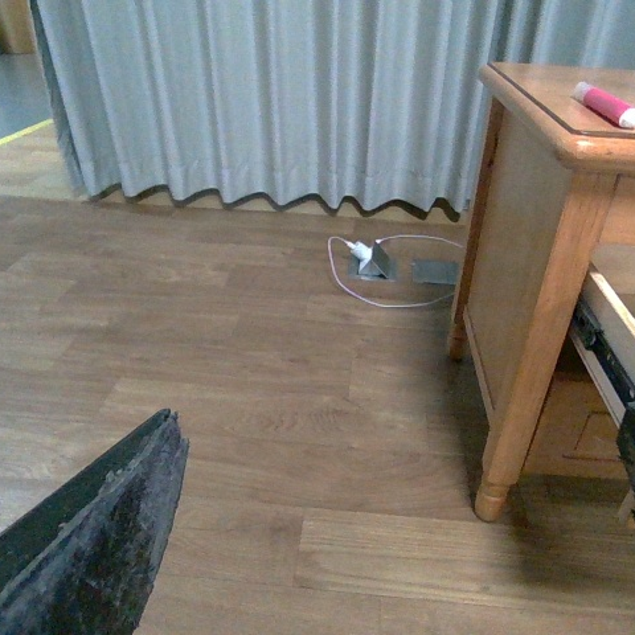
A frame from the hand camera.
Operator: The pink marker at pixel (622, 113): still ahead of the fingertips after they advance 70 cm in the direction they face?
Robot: no
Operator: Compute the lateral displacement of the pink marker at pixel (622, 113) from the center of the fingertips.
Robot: right: 21.1 cm
